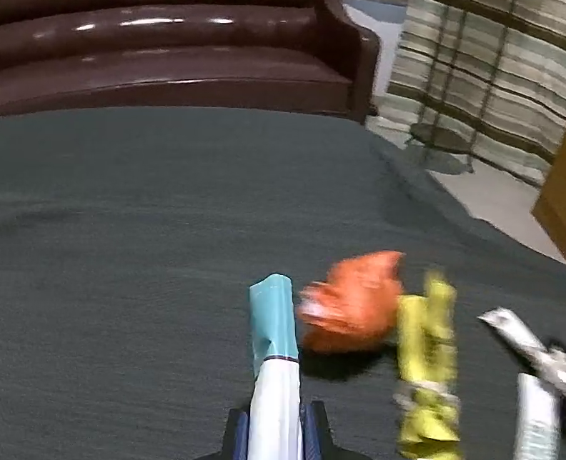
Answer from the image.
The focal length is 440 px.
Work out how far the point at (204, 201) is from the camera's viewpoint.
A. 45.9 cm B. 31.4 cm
B
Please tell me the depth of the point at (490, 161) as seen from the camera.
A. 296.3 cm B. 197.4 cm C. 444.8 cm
B
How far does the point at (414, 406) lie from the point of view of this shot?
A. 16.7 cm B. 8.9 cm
A
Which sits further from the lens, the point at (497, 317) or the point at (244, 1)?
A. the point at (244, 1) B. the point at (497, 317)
A
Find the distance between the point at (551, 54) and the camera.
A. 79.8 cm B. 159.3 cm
B
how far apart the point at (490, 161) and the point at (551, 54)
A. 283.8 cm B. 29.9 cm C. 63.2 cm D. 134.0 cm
C
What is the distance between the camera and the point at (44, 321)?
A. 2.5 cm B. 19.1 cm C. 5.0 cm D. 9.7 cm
B
